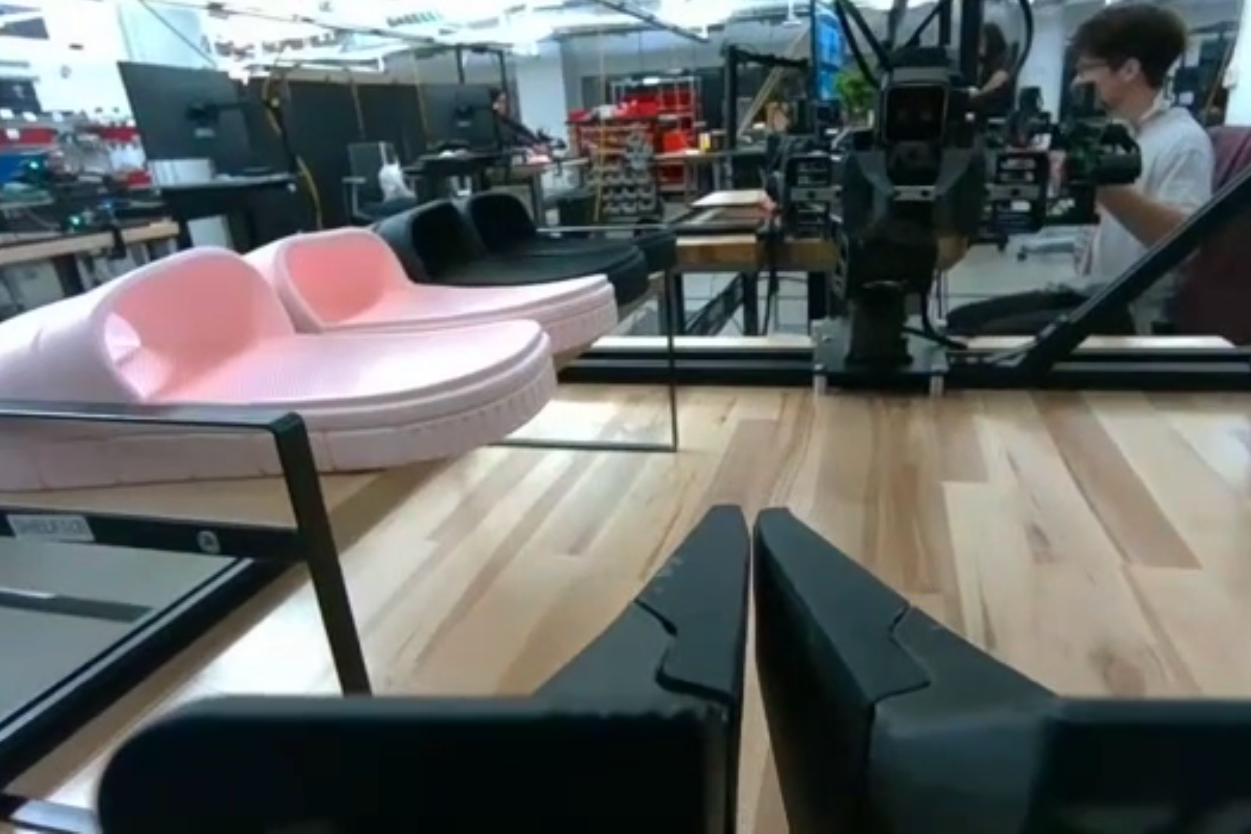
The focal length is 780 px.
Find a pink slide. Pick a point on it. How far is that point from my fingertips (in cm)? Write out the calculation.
Where the fingertips would meet: pixel (760, 546), depth ≈ 11.0 cm
Pink slide: pixel (341, 284), depth ≈ 36.5 cm
Forward = object depth − fingertip depth = 36.5 − 11.0 = 25.5 cm
Right of the fingertips ≈ -17.5 cm
Down from the fingertips ≈ -7.9 cm
Total distance = √(forward² + right² + down²) = √(25.5² + (-17.5)² + (-7.9)²) = 31.9 cm
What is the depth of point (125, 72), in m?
3.467
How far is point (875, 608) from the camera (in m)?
0.074
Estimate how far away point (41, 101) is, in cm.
371.1
